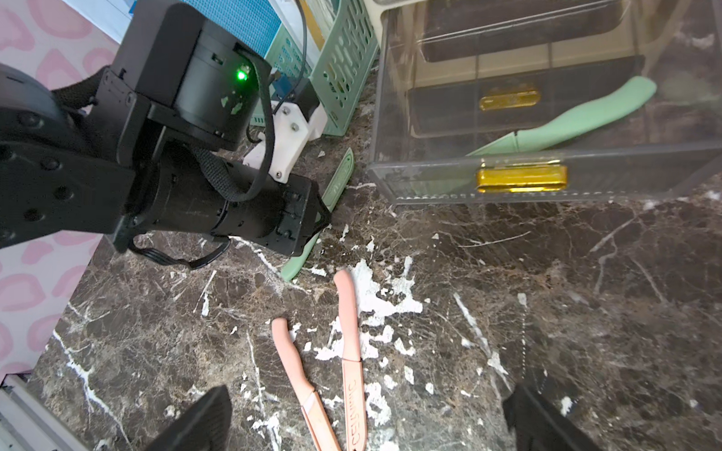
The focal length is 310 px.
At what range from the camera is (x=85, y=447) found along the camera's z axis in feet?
1.260

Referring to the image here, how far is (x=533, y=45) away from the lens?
247 mm

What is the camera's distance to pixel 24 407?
1.466ft

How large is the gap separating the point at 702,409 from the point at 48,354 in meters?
0.761

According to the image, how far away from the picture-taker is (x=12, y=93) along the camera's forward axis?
12.6cm

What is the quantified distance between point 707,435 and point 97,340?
2.162ft

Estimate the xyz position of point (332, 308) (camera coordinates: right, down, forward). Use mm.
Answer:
(-30, 84, 330)

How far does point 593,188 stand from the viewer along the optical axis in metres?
0.191

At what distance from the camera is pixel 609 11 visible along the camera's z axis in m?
0.229

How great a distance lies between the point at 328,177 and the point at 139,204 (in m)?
0.238

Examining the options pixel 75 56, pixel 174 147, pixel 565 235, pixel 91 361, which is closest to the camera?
pixel 174 147

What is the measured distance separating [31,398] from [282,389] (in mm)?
422

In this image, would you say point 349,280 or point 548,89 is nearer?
point 548,89

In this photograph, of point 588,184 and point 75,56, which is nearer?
point 588,184

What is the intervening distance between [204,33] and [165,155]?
0.215ft

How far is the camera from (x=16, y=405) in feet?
1.488

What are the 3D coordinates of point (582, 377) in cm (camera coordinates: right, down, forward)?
(17.5, 11.2, 23.4)

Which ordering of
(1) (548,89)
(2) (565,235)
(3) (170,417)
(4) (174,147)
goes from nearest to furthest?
(4) (174,147), (1) (548,89), (2) (565,235), (3) (170,417)

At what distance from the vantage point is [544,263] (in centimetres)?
27.1

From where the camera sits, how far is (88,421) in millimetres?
397

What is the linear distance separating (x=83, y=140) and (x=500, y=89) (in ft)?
0.906

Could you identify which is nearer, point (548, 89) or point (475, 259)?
point (548, 89)

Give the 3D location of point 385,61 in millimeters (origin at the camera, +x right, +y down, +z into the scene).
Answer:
(18, -108, 219)
